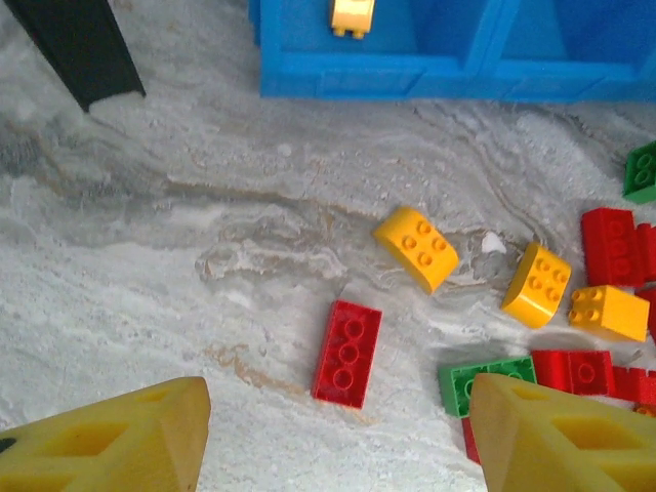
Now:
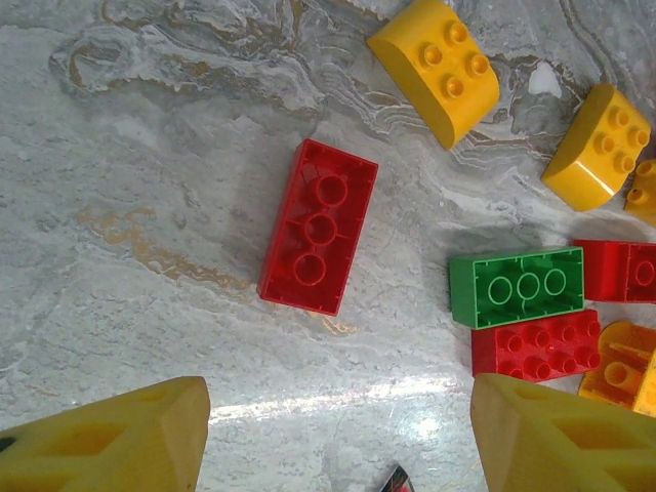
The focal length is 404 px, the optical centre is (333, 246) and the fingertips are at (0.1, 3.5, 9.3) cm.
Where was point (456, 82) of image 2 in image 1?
[427, 257]
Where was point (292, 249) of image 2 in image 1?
[332, 366]
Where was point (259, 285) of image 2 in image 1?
[312, 390]
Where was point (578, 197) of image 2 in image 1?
[529, 319]
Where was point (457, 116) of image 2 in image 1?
[431, 276]
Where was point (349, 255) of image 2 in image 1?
[367, 369]
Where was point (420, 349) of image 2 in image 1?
[424, 435]
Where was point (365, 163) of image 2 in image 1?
[374, 310]
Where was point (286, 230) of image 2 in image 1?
[327, 353]
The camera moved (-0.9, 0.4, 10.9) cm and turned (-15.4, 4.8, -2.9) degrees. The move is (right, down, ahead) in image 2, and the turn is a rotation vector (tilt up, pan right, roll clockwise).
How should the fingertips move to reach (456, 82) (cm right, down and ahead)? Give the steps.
Same point in image 1: (427, 257)
Lens distortion: small
With the camera's turn undone = (427, 257) rotated by (15.4, -4.8, 2.9) degrees = (396, 151)
Disparity in y = 151 - 82 = 69 px
Pixels from centre = 151 - 246 = -95 px
Depth = (focal length * move down - pixels from centre * move ahead) / disparity = (404 * 0.4 - (-95) * 10.9) / 69 = (161.6 - (-1035.5)) / 69 = 1197.1 / 69 = 17.3 cm
Right of the camera = (x - centre x) * depth / focal length = (456 - 333) * 17.3 / 404 = 5.3 cm
Down from the camera = (y - centre y) * depth / focal length = (82 - 246) * 17.3 / 404 = -7.0 cm
From the fingertips = (right, down, depth) - fingertips = (5.3, -7.0, 17.3) - (0.1, 3.5, 9.3) = (5.2, -10.5, 8.0) cm
Between the fingers? no
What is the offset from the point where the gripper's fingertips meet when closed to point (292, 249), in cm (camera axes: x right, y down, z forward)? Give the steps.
Same point in image 1: (332, 366)
Lens distortion: small
With the camera's turn undone = (332, 366) rotated by (15.4, -4.8, 2.9) degrees = (295, 253)
Disparity in y = 253 - 249 = 4 px, too small to triangulate
Depth by eye ~ 16.0 cm
Right of the camera = (x - centre x) * depth / focal length = (292 - 333) * 16.0 / 404 = -1.6 cm
Down from the camera = (y - centre y) * depth / focal length = (249 - 246) * 16.0 / 404 = 0.1 cm
From the fingertips = (right, down, depth) - fingertips = (-1.6, 0.1, 16.0) - (0.1, 3.5, 9.3) = (-1.7, -3.4, 6.7) cm
Between the fingers? no
